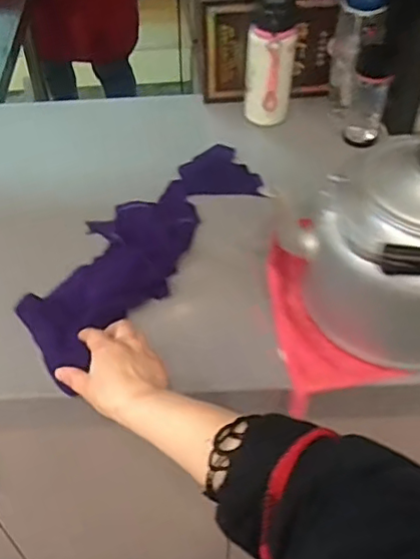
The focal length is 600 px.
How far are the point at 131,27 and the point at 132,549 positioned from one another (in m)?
1.379

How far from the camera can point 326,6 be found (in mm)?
896

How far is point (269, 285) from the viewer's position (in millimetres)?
770

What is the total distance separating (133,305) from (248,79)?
43.3 cm

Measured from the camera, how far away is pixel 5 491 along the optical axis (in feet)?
3.853

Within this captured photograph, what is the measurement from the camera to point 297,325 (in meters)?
0.725

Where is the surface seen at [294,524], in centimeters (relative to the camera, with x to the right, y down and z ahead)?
(5.0, 14.8, 36.7)

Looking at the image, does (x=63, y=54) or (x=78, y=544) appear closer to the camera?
(x=78, y=544)

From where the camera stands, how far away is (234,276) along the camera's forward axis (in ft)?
2.575

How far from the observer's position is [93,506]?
1.193 m

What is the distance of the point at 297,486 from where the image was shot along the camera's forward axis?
1.233ft

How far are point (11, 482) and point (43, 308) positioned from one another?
23.97 inches

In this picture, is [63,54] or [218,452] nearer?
[218,452]

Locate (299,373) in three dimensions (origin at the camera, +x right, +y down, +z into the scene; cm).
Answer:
(10.1, 10.7, 69.2)

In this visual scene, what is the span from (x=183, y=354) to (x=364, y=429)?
0.331m

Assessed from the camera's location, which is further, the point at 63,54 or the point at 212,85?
the point at 63,54

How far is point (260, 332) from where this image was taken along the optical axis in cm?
74.4

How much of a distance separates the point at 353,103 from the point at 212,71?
0.235 metres

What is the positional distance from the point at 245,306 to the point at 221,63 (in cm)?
43.4

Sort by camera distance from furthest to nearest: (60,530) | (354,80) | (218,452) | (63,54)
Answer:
(63,54), (60,530), (354,80), (218,452)

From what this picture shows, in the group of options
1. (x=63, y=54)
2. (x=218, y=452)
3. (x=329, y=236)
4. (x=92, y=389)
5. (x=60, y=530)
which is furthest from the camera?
(x=63, y=54)

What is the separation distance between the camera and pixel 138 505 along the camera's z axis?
1194mm

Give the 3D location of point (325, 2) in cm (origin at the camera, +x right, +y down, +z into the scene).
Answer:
(17.1, -41.3, 89.3)
